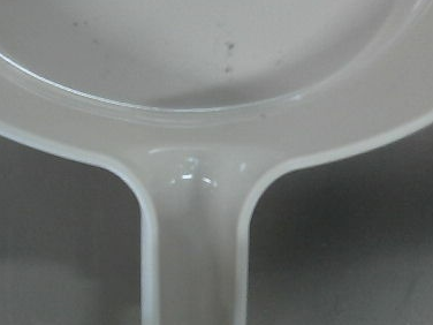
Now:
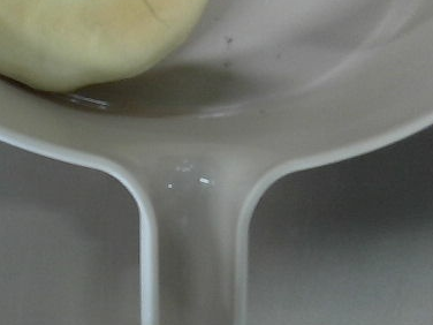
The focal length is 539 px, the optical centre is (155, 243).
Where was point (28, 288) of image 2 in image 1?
[16, 254]
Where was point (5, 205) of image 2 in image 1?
out of view
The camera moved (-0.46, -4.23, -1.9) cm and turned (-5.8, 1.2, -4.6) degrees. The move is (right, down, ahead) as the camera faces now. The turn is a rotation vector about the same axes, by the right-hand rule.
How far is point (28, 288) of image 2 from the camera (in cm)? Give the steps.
Same point in image 1: (16, 254)
Lens distortion: small
Corrected for the turn = (16, 254) rotated by (5.8, -1.2, 4.6) degrees = (5, 188)
Parallax in y = 188 - 288 = -100 px
Pixels from centre = 188 - 243 = -55 px
Depth = (focal length × move down - pixels from centre × move ahead) / parallax = (539 × (-4.23) - (-55) × (-1.9)) / (-100) = (-2279.97 - 104.5) / (-100) = -2384.47 / (-100) = 23.8 cm
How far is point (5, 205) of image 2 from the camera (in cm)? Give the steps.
Same point in image 1: out of view, so can't triangulate
Estimated depth ≈ 22.3 cm
